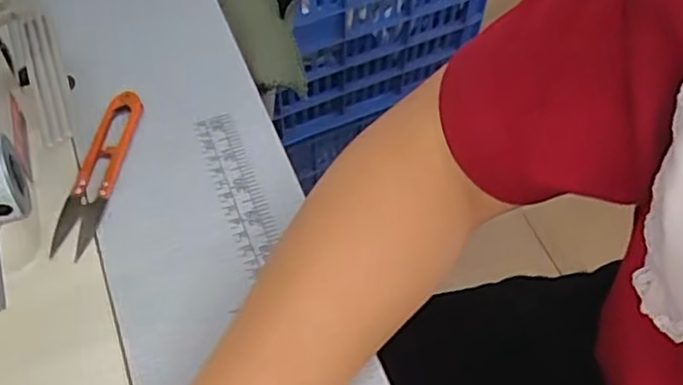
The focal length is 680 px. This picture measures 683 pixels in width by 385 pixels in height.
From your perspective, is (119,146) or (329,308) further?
(119,146)

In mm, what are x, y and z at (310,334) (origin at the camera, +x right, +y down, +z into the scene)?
(-15, 67, 322)

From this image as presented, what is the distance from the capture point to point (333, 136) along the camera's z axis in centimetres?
106.3

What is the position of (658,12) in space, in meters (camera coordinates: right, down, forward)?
(0.123, -0.070, 0.265)

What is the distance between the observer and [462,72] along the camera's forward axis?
1.152ft

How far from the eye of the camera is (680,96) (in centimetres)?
26.6

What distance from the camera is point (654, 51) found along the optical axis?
0.27 metres

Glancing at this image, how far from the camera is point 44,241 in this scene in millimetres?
400

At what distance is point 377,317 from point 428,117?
0.11 m

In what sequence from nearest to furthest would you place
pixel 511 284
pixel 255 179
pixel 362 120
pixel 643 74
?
pixel 643 74
pixel 255 179
pixel 511 284
pixel 362 120

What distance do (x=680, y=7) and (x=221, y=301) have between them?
10.52 inches

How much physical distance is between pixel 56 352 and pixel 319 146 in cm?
72.9

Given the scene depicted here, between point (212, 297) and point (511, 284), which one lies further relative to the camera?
point (511, 284)

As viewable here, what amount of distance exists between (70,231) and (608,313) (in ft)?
1.02

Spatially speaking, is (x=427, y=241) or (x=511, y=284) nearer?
(x=427, y=241)

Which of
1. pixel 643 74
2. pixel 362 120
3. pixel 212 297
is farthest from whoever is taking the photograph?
pixel 362 120

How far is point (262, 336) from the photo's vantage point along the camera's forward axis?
32.2cm

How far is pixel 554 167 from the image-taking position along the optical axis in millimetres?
316

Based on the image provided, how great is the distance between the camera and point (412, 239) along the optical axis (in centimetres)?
35.0

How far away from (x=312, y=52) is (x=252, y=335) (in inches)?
24.79

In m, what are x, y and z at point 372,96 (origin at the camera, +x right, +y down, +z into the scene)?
(0.048, -0.147, 1.050)

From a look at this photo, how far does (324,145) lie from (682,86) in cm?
81.7

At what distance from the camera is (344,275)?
33.0 cm
